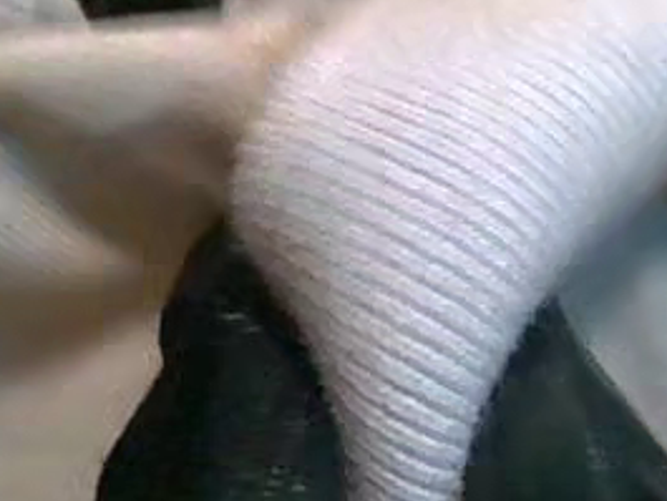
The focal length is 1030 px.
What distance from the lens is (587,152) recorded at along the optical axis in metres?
0.067

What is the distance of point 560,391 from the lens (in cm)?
6.4

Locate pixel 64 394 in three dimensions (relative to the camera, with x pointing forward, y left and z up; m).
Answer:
(0.109, 0.029, -0.015)

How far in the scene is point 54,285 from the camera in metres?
0.101

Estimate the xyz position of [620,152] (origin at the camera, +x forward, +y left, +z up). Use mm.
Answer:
(70, -19, 7)

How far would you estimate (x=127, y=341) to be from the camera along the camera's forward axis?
106 mm

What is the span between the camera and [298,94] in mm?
69

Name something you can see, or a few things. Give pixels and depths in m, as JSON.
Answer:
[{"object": "ribbed white collar", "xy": [429, 313], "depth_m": 0.062}]

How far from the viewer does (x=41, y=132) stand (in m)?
0.095

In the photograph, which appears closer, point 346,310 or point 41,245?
point 346,310

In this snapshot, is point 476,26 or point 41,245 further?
point 41,245

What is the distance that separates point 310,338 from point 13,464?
0.058 m

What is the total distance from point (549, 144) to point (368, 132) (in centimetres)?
1.1

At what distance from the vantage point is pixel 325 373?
0.064 metres

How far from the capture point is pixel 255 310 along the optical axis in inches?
2.60

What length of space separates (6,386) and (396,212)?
0.204 feet
